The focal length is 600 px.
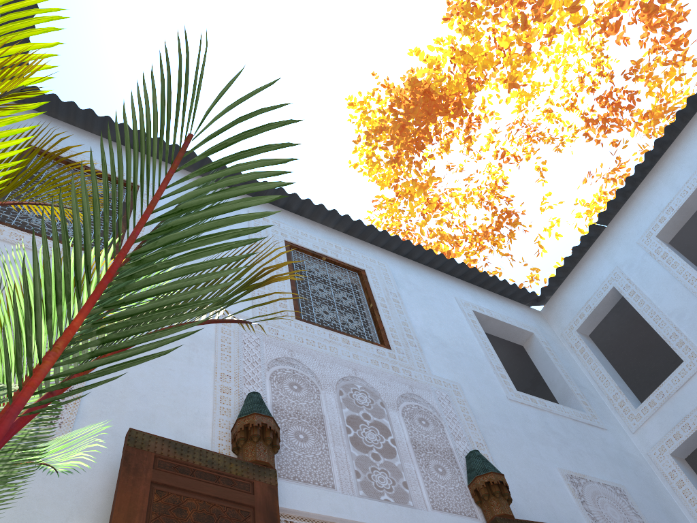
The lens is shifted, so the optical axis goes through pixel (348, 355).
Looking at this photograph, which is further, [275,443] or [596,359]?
[596,359]

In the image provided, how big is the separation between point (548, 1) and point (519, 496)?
22.4 ft

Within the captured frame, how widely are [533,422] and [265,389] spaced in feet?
6.19

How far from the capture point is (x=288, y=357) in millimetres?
3071

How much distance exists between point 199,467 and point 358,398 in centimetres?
114

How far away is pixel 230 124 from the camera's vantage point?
2.98ft

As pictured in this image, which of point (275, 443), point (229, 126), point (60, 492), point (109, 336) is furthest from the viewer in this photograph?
point (275, 443)

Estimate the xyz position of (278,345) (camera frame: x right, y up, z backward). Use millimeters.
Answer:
(-368, 53, -3111)

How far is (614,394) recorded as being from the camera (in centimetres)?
454

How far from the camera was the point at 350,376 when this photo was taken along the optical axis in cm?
320

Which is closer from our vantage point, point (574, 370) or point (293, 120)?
point (293, 120)

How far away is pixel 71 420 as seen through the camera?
2.14 meters

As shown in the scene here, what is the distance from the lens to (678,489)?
3877mm

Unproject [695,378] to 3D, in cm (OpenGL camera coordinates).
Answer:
(232, -16, -399)

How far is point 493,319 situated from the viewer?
4.88 m

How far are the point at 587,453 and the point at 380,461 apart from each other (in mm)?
1728

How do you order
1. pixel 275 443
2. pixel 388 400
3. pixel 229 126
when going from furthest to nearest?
pixel 388 400 → pixel 275 443 → pixel 229 126

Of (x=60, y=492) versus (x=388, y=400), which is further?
(x=388, y=400)

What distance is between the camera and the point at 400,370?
138 inches

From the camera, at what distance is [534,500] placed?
313 centimetres

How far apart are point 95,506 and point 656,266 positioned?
168 inches

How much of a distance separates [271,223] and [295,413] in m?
1.95

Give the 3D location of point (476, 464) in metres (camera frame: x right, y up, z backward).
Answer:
(0.64, -0.54, -2.99)
